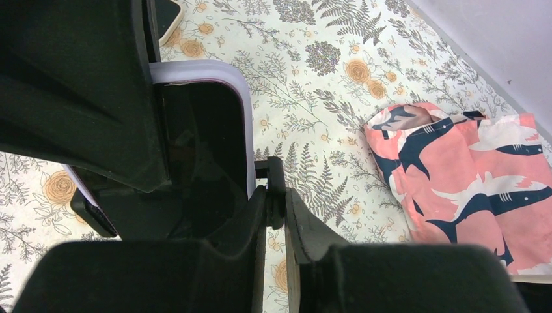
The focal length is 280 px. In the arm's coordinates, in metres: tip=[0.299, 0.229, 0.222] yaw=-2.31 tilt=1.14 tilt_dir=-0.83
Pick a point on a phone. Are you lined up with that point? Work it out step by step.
Phone: pixel (165, 16)
Where the gripper would land, going straight down: (277, 194)
Offset right in the image ≈ -0.122 m
Offset up in the image ≈ 0.272 m
Image right, in the arm's axes = (cos(yaw), sin(yaw)) = (cos(-2.31), sin(-2.31)) = (-0.674, -0.739)
Image up, in the arm's axes = (-sin(yaw), cos(yaw)) = (0.739, -0.674)
Move = offset right × image right + offset up × image up = -0.122 × (-0.674, -0.739) + 0.272 × (0.739, -0.674) = (0.283, -0.093) m
Goal = tip + move = (0.299, 0.229) + (0.283, -0.093) = (0.582, 0.136) m
Length of the move = √(0.283² + (-0.093)²) = 0.298 m
Lined up (within 0.02 m)? 0.298 ≥ 0.02, so no
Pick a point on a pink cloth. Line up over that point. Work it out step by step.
Pink cloth: pixel (465, 169)
Where the gripper would land, going straight down: (277, 194)
Offset right in the image ≈ 0.279 m
Offset up in the image ≈ 0.061 m
Image right, in the arm's axes = (cos(yaw), sin(yaw)) = (cos(-2.31), sin(-2.31)) = (-0.674, -0.739)
Image up, in the arm's axes = (-sin(yaw), cos(yaw)) = (0.739, -0.674)
Move = offset right × image right + offset up × image up = 0.279 × (-0.674, -0.739) + 0.061 × (0.739, -0.674) = (-0.143, -0.247) m
Goal = tip + move = (0.299, 0.229) + (-0.143, -0.247) = (0.156, -0.018) m
Length of the move = √((-0.143)² + (-0.247)²) = 0.285 m
Lined up to begin with (within 0.02 m)? 0.285 ≥ 0.02, so no
